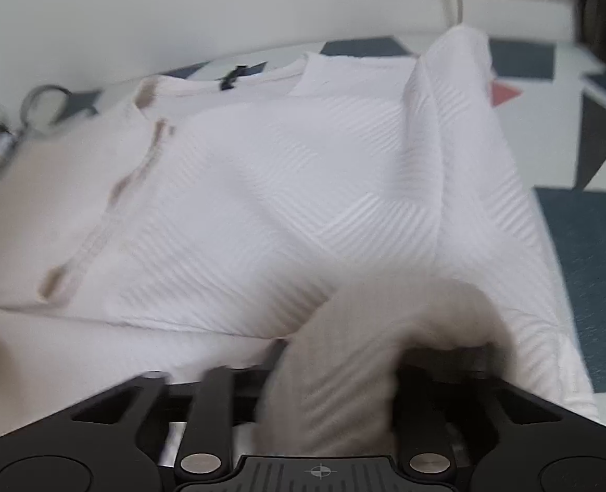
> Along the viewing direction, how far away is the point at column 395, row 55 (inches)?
16.0 in
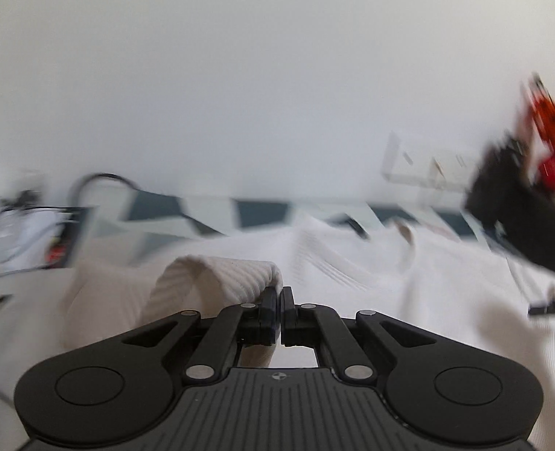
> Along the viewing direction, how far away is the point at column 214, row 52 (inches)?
13.4 in
